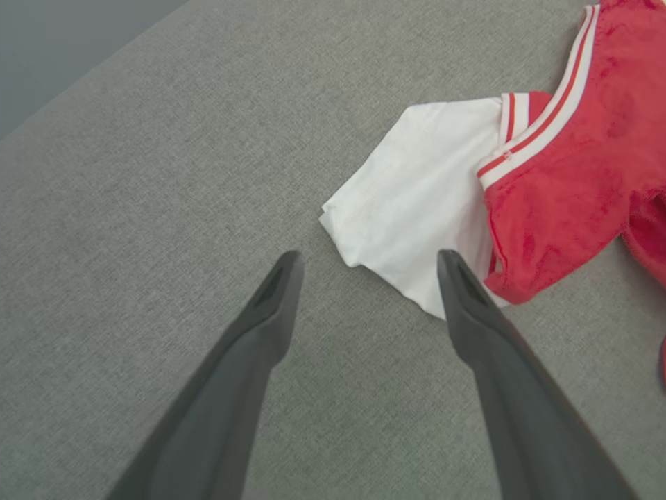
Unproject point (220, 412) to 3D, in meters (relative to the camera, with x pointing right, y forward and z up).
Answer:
(-0.021, 0.065, -0.030)

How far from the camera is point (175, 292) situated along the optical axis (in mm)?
187

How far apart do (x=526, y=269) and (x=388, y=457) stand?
0.396 ft

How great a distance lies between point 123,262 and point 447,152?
0.190 m

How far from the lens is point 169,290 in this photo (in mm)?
187

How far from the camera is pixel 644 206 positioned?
0.596 feet

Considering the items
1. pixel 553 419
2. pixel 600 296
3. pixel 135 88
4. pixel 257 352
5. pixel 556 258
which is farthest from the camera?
pixel 135 88

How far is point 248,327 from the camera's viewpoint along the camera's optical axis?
0.264ft

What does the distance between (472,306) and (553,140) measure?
148 millimetres

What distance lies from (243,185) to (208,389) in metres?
0.146

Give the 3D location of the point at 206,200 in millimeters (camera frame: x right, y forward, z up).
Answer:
(-71, 195, 28)

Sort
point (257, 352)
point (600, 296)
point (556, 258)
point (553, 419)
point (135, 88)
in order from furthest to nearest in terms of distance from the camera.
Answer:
point (135, 88), point (600, 296), point (556, 258), point (257, 352), point (553, 419)

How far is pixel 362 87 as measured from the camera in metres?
0.205

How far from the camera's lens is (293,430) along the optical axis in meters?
0.177

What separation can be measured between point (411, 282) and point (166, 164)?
0.156 meters

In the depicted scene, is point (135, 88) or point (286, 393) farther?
point (135, 88)

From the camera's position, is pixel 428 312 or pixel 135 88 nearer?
pixel 428 312

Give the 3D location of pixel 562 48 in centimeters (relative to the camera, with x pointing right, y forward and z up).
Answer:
(15.6, 21.0, 13.6)

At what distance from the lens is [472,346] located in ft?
0.269

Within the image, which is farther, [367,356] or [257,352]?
[367,356]

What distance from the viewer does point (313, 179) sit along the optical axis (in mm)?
195

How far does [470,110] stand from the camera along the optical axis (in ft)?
0.630

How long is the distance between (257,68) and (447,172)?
0.440 feet
